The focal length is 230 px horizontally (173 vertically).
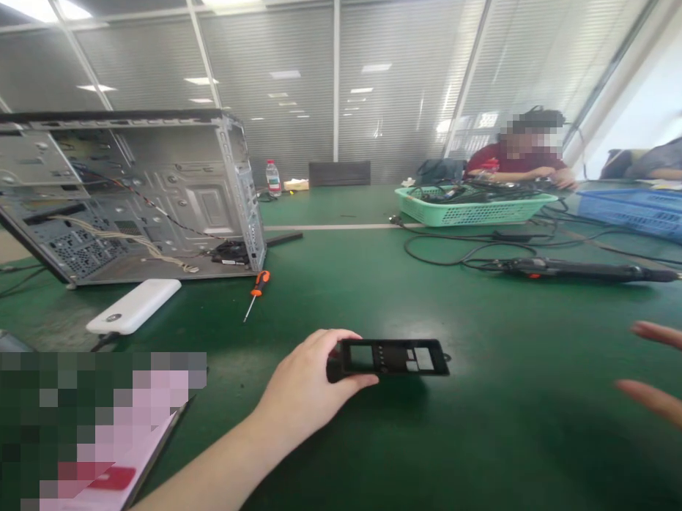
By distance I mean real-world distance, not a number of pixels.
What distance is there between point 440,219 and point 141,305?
0.780 metres

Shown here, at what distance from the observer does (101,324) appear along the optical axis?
296 millimetres

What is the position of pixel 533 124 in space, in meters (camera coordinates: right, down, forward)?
(1.088, -1.001, 1.507)

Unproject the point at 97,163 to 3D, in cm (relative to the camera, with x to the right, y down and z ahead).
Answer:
(-48.2, -24.3, 40.2)

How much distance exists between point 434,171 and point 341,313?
121.8cm

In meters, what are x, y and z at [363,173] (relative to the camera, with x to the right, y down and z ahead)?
(0.157, -0.829, 1.811)

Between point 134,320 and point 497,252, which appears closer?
point 134,320

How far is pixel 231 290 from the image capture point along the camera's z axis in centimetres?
42.3

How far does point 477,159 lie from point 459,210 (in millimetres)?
1219

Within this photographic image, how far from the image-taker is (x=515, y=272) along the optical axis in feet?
1.627

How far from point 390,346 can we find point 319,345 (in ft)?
0.324

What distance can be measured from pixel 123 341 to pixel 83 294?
252 mm

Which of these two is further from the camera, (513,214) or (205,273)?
(513,214)

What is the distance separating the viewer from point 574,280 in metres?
0.480

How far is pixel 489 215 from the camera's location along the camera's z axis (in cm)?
75.9

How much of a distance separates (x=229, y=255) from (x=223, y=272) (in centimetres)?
5.3

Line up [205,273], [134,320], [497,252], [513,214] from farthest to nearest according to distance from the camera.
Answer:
[513,214] > [497,252] > [205,273] > [134,320]

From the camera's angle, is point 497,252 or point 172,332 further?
point 497,252

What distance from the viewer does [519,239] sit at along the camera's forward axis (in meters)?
0.674

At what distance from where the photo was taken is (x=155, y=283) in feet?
1.341

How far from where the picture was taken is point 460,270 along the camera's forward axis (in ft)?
1.708

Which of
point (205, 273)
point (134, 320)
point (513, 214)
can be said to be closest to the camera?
point (134, 320)

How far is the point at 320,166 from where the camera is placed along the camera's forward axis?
1.762 m
